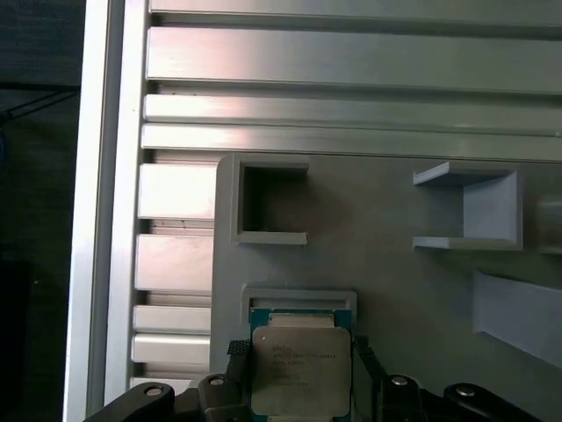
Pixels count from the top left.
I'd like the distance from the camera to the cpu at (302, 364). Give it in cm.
14.8cm.
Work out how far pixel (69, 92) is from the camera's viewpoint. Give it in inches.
37.6in.
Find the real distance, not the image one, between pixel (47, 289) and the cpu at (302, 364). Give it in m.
1.144m.
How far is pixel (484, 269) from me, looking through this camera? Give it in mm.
188mm.
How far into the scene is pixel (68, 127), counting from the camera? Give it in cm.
107.1cm.
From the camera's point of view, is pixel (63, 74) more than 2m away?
No.
